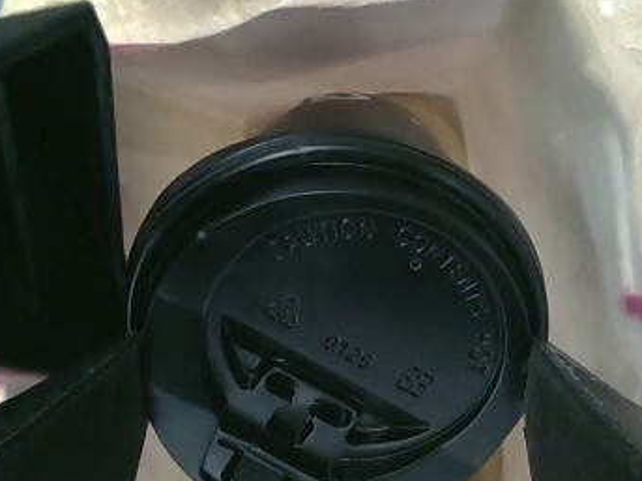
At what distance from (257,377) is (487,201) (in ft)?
0.189

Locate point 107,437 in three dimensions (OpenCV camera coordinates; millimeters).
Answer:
(-35, 32, 123)

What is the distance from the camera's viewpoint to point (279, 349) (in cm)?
14.6

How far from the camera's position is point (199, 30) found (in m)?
0.461

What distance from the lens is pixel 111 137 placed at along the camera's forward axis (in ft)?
0.454

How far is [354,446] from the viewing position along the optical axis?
15.2cm

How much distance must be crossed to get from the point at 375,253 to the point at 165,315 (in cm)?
4.2

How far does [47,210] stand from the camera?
13.4 cm

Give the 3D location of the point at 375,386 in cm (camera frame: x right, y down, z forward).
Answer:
(1.1, 3.0, 14.8)

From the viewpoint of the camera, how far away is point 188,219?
14.1 centimetres

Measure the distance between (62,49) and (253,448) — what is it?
0.085 meters

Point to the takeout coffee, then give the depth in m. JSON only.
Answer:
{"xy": [326, 345], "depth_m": 0.146}

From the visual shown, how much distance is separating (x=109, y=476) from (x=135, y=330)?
0.105 ft

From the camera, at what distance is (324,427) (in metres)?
0.151

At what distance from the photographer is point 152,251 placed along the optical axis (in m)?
0.142

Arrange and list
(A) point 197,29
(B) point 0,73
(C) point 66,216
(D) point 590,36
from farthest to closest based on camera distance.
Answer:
(A) point 197,29 → (D) point 590,36 → (C) point 66,216 → (B) point 0,73

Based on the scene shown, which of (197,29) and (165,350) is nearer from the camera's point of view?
(165,350)
